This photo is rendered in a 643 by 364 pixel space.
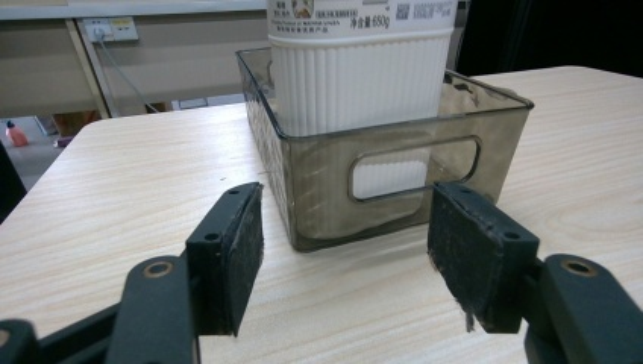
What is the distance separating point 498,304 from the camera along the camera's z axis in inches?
2.81

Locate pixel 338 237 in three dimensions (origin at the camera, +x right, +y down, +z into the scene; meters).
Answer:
(0.011, 0.035, 0.209)

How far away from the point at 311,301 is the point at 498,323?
0.392 ft

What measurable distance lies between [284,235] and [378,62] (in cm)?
12.3

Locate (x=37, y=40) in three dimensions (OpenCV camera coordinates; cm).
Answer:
(-105.2, -52.8, 121.1)

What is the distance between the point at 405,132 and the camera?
7.30 inches

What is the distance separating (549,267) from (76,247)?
25.1 centimetres

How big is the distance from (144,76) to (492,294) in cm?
158.3

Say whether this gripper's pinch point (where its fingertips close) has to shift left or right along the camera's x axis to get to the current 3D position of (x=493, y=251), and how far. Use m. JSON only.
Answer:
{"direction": "right", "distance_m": 0.027}

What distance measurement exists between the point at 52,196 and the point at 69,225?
0.166 feet

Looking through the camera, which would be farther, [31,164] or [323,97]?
[31,164]

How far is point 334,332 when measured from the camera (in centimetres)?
16.2

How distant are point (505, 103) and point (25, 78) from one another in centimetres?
167.3

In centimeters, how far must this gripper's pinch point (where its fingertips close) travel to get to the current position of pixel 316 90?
8.8

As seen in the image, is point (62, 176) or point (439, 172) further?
point (62, 176)

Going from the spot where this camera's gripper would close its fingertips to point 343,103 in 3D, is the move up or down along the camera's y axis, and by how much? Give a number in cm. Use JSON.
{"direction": "up", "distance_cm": 5.1}

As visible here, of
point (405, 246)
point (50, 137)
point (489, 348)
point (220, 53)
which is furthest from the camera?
point (50, 137)

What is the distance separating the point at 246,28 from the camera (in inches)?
54.11

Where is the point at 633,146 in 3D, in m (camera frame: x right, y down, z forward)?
(0.304, -0.035, 0.319)

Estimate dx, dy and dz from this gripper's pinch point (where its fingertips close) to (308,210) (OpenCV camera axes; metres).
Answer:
(-0.017, 0.009, 0.080)

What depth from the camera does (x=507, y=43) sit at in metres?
1.265

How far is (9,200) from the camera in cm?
99.5

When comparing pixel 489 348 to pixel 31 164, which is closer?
pixel 489 348

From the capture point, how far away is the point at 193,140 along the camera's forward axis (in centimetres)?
34.9

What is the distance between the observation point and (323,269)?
7.81 inches

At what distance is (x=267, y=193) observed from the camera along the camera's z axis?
0.874ft

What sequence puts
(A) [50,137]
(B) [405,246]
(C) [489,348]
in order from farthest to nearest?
(A) [50,137]
(B) [405,246]
(C) [489,348]
